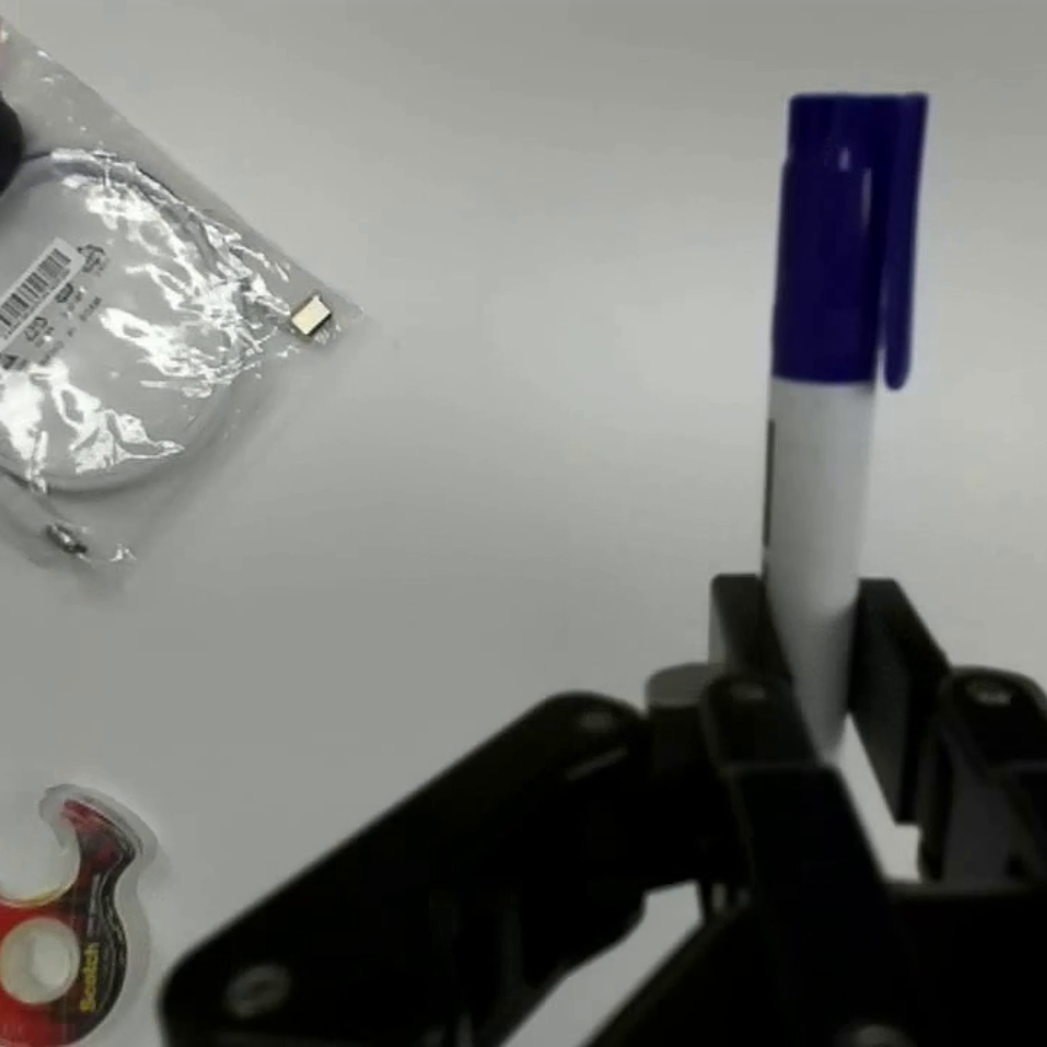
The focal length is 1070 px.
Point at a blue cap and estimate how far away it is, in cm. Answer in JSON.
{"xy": [857, 133], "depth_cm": 13.6}
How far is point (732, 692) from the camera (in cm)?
12.8
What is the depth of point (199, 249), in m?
0.415
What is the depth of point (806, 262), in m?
0.142
